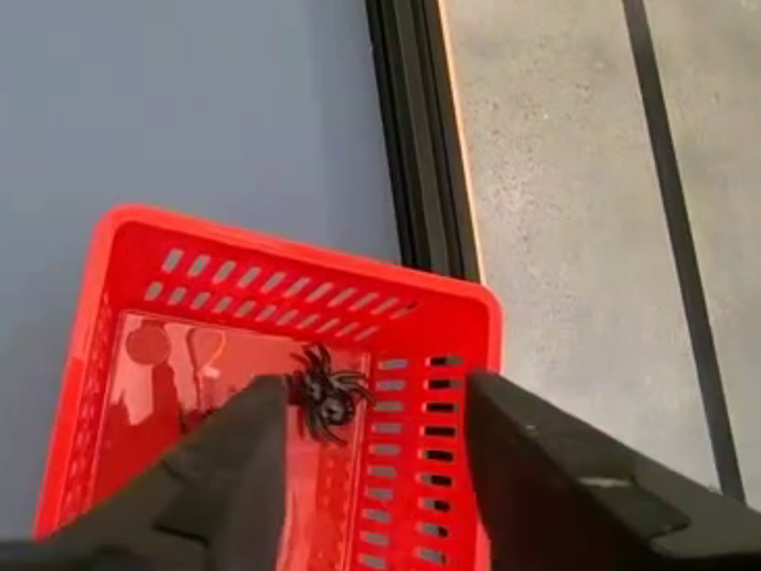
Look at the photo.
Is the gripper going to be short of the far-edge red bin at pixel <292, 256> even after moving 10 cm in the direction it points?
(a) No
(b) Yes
(a) No
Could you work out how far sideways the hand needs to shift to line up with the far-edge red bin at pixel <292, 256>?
left by 1.5 cm
